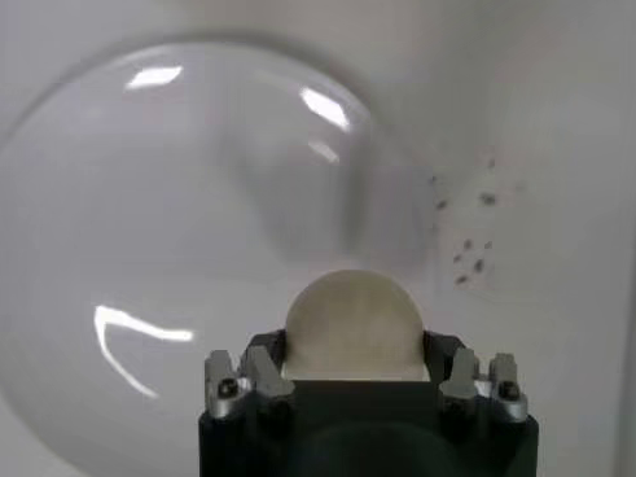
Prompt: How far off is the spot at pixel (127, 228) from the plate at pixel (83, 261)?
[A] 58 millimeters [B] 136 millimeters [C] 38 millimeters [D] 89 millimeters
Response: C

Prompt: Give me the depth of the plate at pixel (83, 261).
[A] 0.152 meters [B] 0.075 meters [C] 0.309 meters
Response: C

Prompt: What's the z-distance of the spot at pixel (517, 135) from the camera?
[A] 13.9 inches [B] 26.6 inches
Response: A

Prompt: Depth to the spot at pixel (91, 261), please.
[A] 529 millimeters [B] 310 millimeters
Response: B

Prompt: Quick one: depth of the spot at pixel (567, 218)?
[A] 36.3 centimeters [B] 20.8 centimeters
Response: A

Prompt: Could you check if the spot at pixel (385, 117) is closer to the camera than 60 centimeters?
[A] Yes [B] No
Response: A

